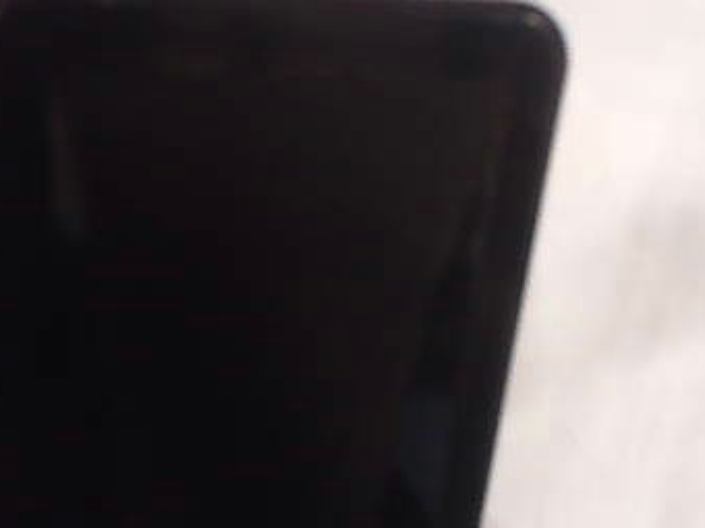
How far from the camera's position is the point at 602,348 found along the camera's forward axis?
0.141 m

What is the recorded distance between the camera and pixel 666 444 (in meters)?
0.158

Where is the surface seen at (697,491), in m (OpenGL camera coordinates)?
(0.060, -0.040, -0.167)

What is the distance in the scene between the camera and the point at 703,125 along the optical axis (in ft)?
0.435

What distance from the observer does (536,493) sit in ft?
0.482

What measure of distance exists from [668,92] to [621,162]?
0.011 m

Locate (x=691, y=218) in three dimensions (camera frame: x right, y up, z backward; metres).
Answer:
(0.049, 0.007, -0.139)

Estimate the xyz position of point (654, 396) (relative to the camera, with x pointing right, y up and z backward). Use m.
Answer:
(0.047, -0.021, -0.152)

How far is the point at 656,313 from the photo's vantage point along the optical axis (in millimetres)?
144

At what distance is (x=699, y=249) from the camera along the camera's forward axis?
0.467 feet

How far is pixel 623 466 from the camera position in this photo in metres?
0.155

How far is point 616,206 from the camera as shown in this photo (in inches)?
5.10

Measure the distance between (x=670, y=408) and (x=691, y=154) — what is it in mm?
44

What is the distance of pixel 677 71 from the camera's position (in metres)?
0.126
